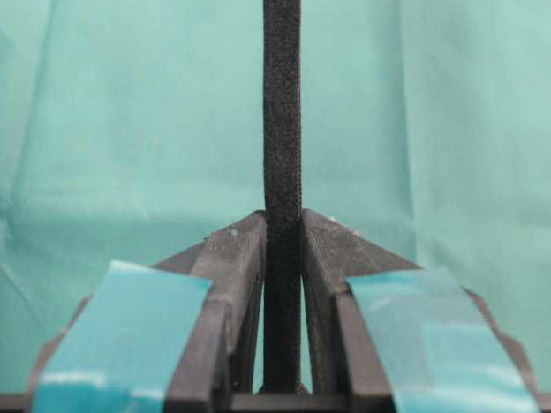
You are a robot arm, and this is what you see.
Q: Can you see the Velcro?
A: yep
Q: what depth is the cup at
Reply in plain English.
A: I can't see the cup here.
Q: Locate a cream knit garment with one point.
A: I don't see any cream knit garment in this image.
